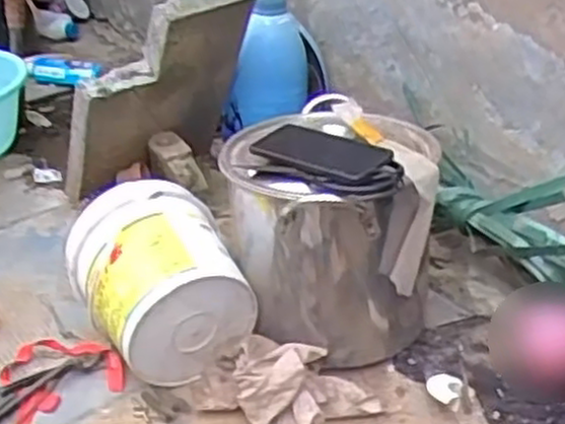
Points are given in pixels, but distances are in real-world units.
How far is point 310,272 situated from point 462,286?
0.22 m

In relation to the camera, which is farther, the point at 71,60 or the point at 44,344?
the point at 71,60

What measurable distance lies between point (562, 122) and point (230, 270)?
51.2cm

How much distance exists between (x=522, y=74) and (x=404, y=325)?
1.268 feet

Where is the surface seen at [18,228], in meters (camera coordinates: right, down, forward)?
(-0.416, 0.026, 1.250)

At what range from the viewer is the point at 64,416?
939mm

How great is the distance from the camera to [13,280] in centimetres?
113.6

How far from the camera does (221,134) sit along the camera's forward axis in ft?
4.84

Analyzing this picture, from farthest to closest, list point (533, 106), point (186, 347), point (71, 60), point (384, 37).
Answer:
point (71, 60), point (384, 37), point (533, 106), point (186, 347)

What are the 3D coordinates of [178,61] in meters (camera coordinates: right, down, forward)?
(-0.152, -0.219, 1.155)

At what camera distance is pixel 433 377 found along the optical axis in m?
0.95

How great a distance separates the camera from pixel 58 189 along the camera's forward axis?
1.34 meters

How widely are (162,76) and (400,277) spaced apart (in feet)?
1.53

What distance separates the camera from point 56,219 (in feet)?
4.15

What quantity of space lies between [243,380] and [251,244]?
0.579 ft

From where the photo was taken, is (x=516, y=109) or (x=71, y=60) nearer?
(x=516, y=109)

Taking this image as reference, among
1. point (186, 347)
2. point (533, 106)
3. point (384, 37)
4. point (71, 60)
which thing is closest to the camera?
point (186, 347)

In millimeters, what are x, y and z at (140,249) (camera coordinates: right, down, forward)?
(-165, 43, 922)

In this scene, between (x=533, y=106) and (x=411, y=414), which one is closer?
(x=411, y=414)

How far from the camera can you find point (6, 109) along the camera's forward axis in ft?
4.46

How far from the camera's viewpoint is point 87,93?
1129mm

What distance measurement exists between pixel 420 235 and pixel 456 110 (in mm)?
373

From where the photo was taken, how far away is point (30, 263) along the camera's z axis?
1174 millimetres
